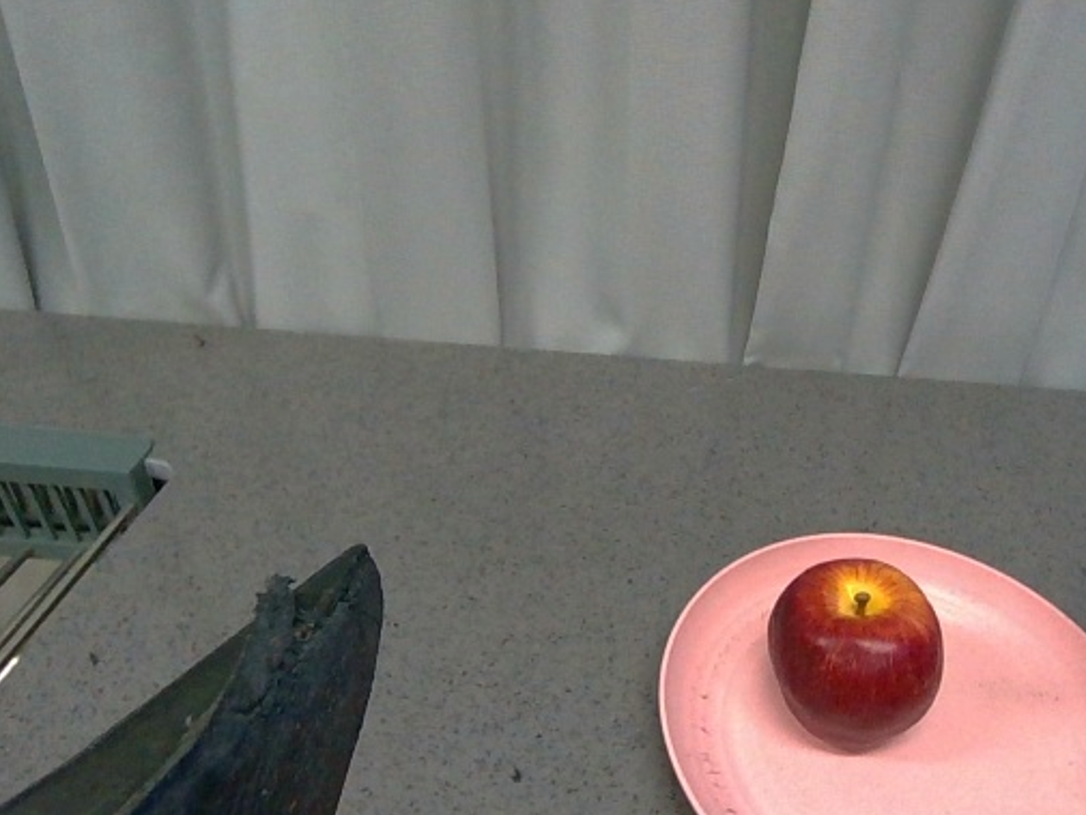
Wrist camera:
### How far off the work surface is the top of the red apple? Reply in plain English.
Measured up from the work surface, the highest point of the red apple is at 0.08 metres.

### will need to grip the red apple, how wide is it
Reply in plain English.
The width across the red apple works out to 0.07 metres.

